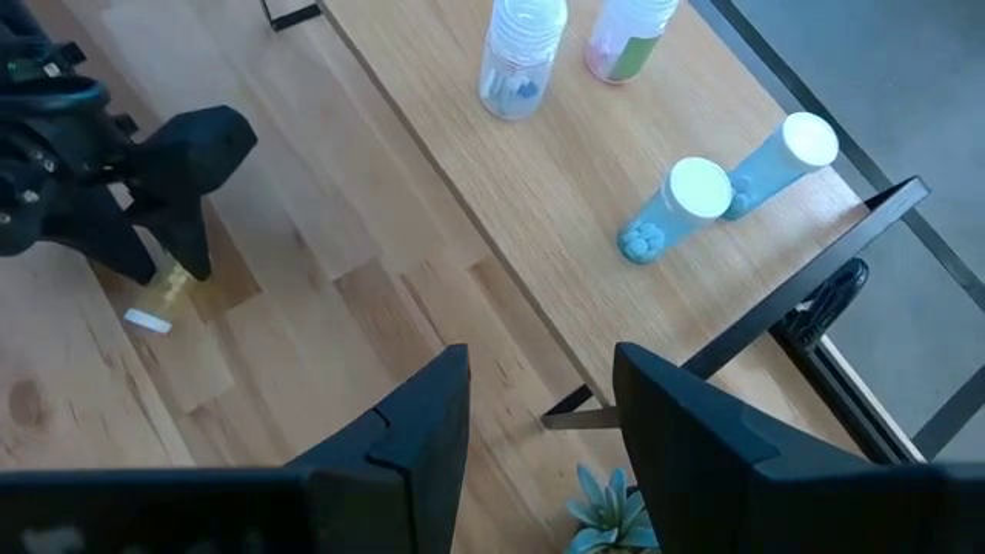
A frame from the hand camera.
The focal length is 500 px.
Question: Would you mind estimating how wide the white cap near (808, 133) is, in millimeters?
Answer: A gripper closing on the white cap near (808, 133) needs an opening of about 27 mm.

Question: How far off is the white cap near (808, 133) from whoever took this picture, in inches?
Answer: Seen from the camera, the white cap near (808, 133) lies at a depth of 8.5 in.

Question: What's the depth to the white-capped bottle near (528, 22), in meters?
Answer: The white-capped bottle near (528, 22) sits 0.211 m from the camera.

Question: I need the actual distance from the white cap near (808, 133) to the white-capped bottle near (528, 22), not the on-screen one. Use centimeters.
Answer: Between the white cap near (808, 133) and the white-capped bottle near (528, 22), the distance is 13.0 cm.

